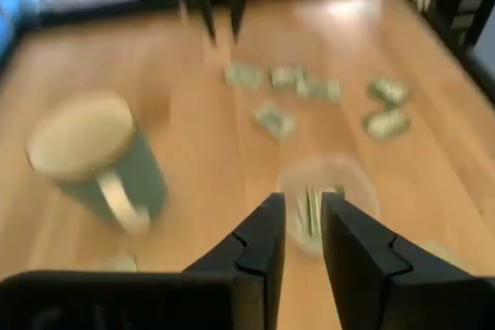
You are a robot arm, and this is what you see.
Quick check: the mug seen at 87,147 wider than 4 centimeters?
Yes.

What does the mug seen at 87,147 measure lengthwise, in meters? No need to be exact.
Approximately 0.14 meters.

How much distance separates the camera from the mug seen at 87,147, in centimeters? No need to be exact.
About 28 centimeters from the camera.

